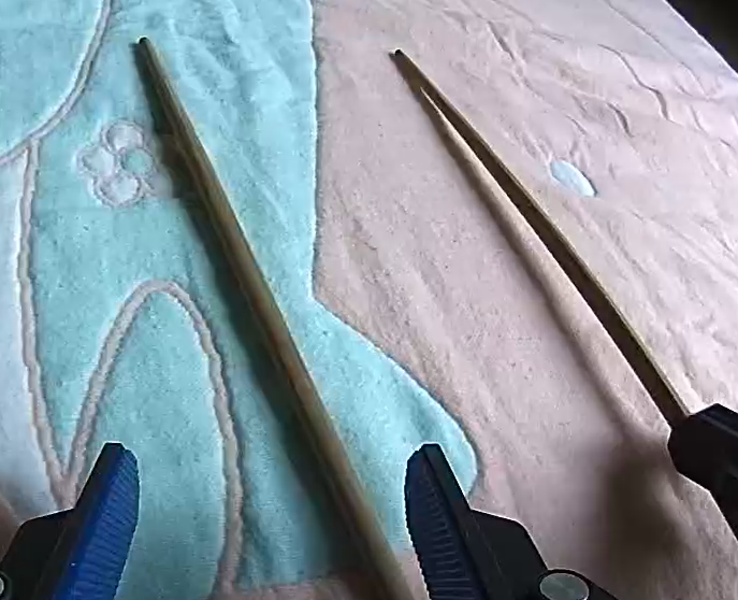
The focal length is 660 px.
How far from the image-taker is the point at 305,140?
0.23 m

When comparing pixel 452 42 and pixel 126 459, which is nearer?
pixel 126 459

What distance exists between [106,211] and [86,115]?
1.87 inches

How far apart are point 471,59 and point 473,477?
211 mm

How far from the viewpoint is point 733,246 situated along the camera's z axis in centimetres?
27.6

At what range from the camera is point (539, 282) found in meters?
0.22

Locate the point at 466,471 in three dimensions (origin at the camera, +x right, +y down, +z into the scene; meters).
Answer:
(0.026, 0.044, 0.166)

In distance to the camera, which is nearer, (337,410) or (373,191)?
(337,410)

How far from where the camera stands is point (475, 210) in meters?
0.23

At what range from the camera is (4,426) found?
5.31 inches

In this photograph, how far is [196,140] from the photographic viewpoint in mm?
205

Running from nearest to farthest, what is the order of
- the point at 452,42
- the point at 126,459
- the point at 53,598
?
the point at 53,598 → the point at 126,459 → the point at 452,42

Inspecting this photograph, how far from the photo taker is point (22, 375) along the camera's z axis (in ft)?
0.47

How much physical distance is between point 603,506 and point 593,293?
0.08 meters

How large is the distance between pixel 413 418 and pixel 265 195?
0.08m

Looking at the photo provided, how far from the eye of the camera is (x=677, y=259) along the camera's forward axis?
25.2cm

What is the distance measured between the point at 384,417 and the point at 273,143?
0.11m

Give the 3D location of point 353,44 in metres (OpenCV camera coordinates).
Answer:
(-0.004, -0.113, 0.280)

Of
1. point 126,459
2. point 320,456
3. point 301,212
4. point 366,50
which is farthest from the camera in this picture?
point 366,50

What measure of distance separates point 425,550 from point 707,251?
0.712 feet

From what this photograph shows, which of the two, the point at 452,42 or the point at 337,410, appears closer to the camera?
the point at 337,410

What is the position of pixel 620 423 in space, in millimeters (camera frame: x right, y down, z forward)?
(78, 37, 191)

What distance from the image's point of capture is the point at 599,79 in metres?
0.33
